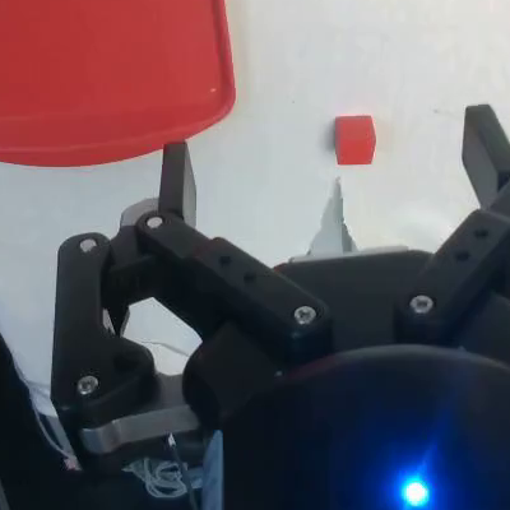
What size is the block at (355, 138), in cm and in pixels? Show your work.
Physical size ≈ 3.9 cm
Edges: (355, 116), (355, 163)
Size in pixels = 163 − 116 = 47 px
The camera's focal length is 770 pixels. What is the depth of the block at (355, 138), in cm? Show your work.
Distance = focal length × physical size ÷ size in pixels = 770 × 3.9 ÷ 47 = 63.9 cm
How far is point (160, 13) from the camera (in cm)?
57.0
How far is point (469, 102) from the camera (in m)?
0.630
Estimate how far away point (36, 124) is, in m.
0.641
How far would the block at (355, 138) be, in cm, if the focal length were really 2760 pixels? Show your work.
Distance = focal length × physical size ÷ size in pixels = 2760 × 3.9 ÷ 47 = 229.0 cm
